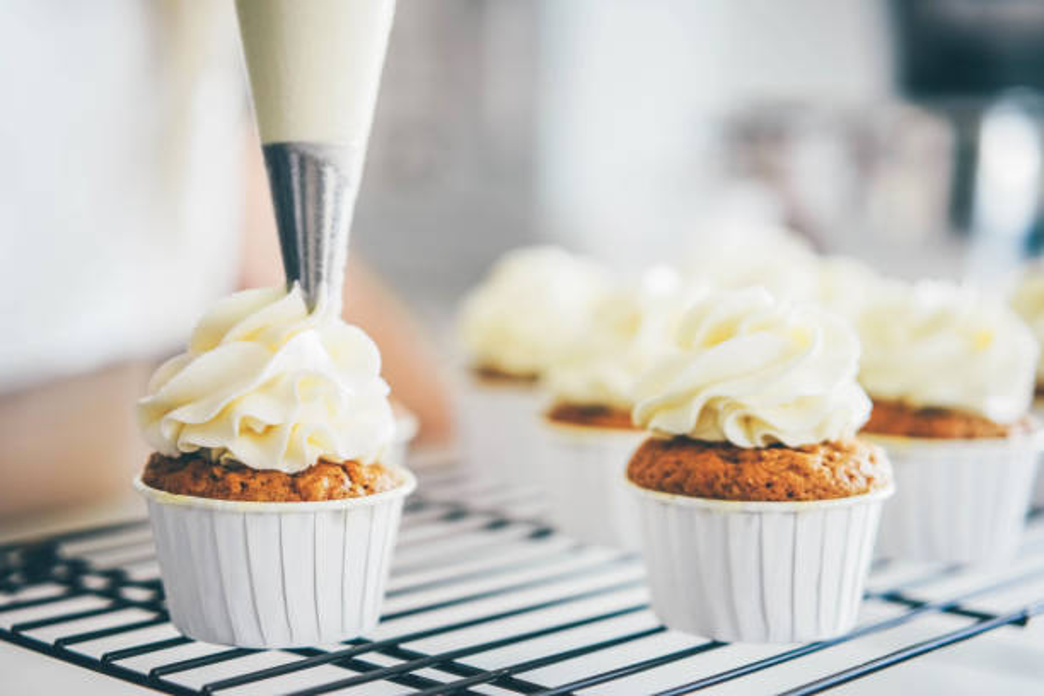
Prompt: what is distance of the swirl of frosting at (272, 388) to the camera
a: 0.23 meters b: 0.43 meters
Response: b

Prompt: Quick check: how far is the swirl of frosting at (272, 388) from the cupcake at (272, 476)?
a: 0.14 meters b: 0.02 meters c: 0.07 meters d: 0.04 meters
Response: b

Prompt: Can you measure the metal piping tip at (314, 212) to the baked cupcake crumb at (758, 471)?
a: 0.06 meters b: 0.12 meters
Response: b

Prompt: Which is nearest the camera out of pixel (630, 357) and the cupcake at (272, 476)?
a: the cupcake at (272, 476) b: pixel (630, 357)
Response: a

Prompt: What's the straight distance from pixel (328, 492) over to the white cupcake liner at (275, 565)?
a: 0.02 meters b: 0.16 meters c: 0.04 meters d: 0.08 meters
Response: a

Prompt: Depth to the baked cupcake crumb at (758, 471), please.
a: 0.22 meters b: 0.11 meters c: 0.44 meters d: 0.06 meters
Response: c

Prompt: Estimate, in the real 3D scene, the distance from pixel (630, 357) to pixel (77, 156).
a: 0.17 meters b: 0.08 meters
Response: a

Prompt: Determine whether pixel (342, 190) is positioned farther from the camera than pixel (77, 156).
a: No b: Yes
Response: a

